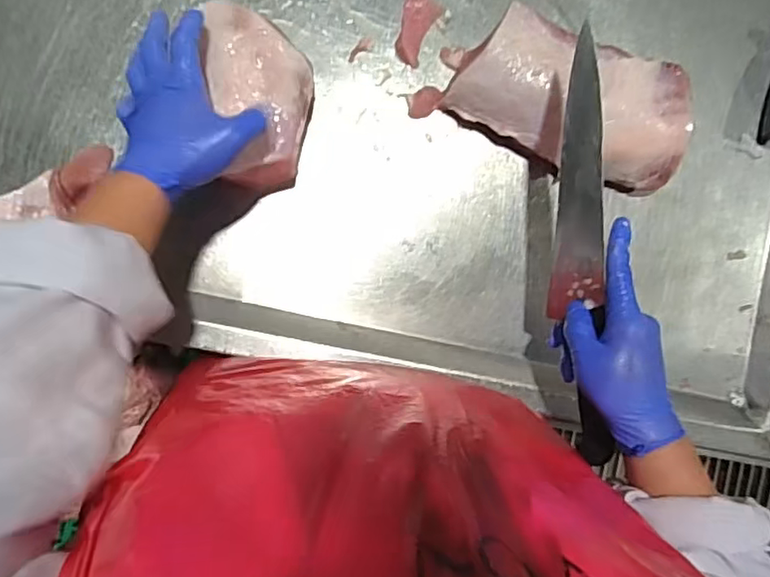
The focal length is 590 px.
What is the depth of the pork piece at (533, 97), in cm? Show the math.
Opposite edges: (441, 50), (689, 139)
True size ~ 25.1 cm
Apparent size = sqrt((689 - 441)**2 + (139 - 50)**2) = 263 px
Depth = focal length * true size / apparent size = 590 * 25.1 / 263 = 56.3 cm
